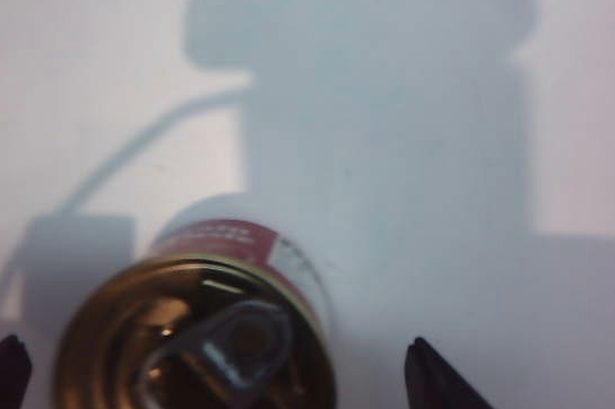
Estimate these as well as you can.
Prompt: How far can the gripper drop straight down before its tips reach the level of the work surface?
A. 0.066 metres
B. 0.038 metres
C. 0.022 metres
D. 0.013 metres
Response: B

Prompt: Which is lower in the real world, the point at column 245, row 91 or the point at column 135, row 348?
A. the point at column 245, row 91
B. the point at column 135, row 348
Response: A

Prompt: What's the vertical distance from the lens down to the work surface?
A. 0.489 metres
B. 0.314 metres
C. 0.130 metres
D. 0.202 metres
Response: C

